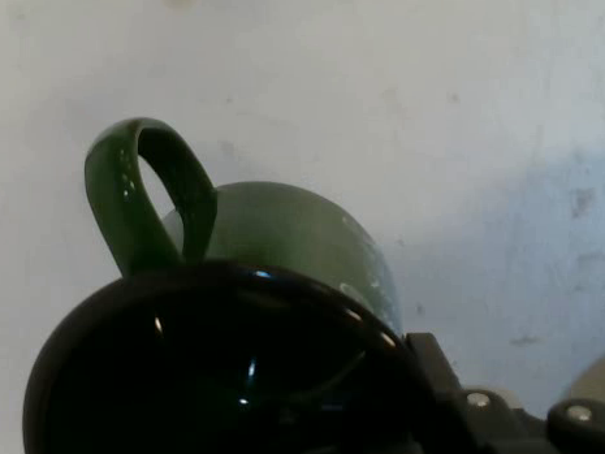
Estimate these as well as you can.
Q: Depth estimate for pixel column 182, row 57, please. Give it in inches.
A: 11.8 in
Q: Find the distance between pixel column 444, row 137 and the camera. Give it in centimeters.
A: 27.6 cm
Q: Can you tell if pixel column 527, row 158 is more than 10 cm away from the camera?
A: yes
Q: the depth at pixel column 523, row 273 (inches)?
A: 10.4 in
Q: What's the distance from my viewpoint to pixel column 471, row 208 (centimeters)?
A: 27.0 cm
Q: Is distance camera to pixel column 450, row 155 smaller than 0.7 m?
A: yes
